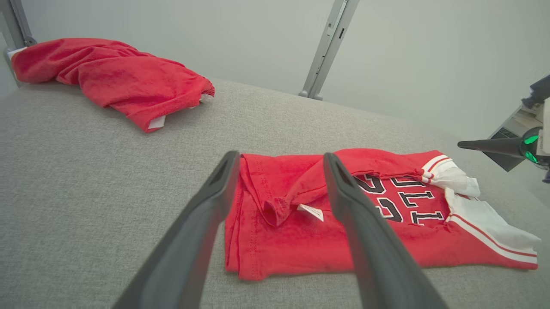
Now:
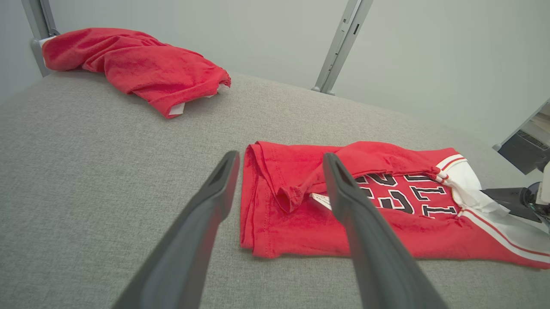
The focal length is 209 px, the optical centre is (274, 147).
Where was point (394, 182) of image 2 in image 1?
[383, 189]
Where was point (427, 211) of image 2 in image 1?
[416, 217]
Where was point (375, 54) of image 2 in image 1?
[361, 57]
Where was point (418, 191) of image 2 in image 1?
[407, 197]
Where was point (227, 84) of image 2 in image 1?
[211, 93]
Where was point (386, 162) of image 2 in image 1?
[372, 167]
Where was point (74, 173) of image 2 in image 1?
[46, 197]
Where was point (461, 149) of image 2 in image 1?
[447, 151]
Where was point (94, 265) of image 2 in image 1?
[68, 298]
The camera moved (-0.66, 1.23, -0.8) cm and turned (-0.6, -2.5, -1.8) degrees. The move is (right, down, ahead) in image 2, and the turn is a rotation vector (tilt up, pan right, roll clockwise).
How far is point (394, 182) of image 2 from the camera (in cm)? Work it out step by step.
Match in image 1: (383, 189)
Lens distortion: small
Without the rotation = (383, 189) rotated by (0.6, 2.5, 1.8) degrees = (393, 191)
Disparity in y = 191 − 182 = 9 px, too small to triangulate
Estimated depth ≈ 30.3 cm
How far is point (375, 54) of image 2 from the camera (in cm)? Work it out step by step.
Match in image 1: (361, 57)
Lens distortion: small
Without the rotation = (361, 57) rotated by (0.6, 2.5, 1.8) degrees = (375, 56)
Disparity in y = 56 − 54 = 2 px, too small to triangulate
Estimated depth ≈ 80.9 cm
